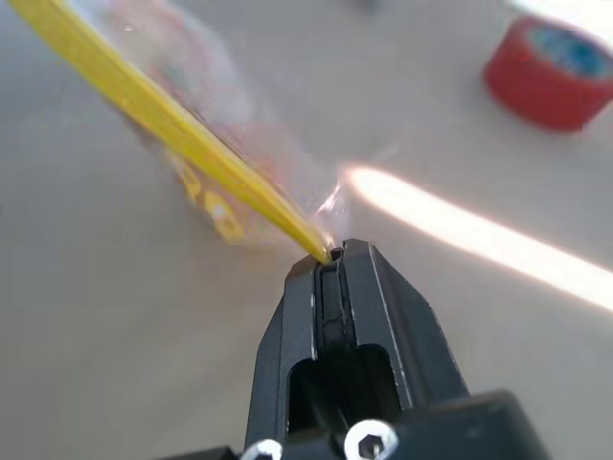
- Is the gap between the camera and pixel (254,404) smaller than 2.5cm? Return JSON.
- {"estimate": false}
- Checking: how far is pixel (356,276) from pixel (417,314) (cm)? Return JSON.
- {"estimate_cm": 1.4}
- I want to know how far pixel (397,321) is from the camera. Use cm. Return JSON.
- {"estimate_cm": 6.3}
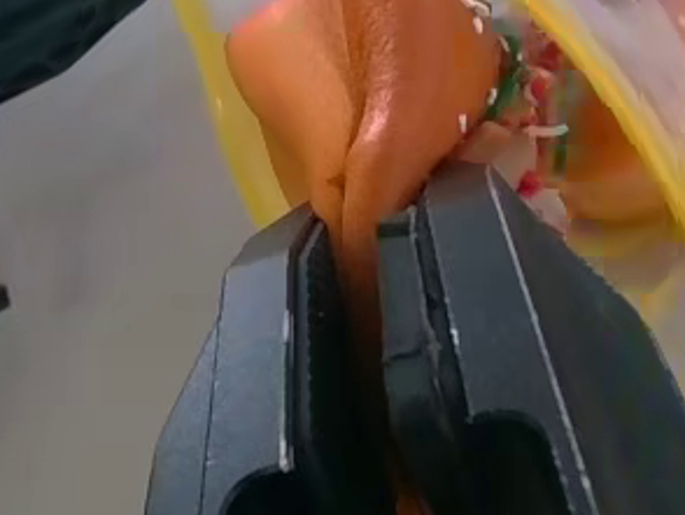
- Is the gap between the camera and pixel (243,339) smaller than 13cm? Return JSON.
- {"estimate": true}
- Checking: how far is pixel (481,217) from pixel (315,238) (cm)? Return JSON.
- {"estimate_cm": 1.6}
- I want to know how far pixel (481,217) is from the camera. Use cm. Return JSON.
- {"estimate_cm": 7.7}
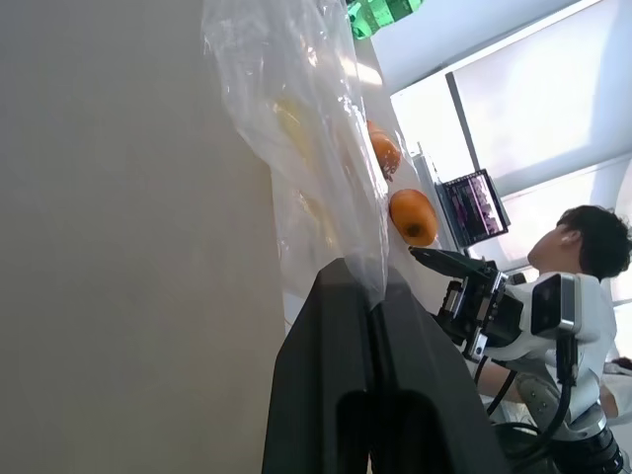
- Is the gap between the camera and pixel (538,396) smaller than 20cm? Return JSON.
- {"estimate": false}
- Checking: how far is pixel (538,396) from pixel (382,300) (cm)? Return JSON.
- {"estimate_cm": 36.8}
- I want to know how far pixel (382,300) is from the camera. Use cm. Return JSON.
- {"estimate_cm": 7.4}
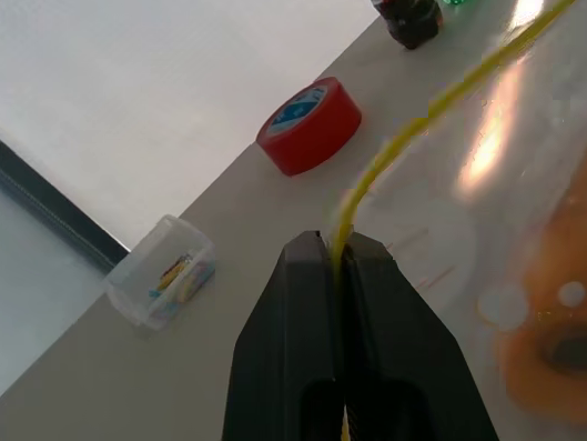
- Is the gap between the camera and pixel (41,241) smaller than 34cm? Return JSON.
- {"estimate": false}
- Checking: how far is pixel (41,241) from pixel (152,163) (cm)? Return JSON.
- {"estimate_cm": 24.7}
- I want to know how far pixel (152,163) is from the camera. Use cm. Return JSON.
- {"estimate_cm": 85.9}
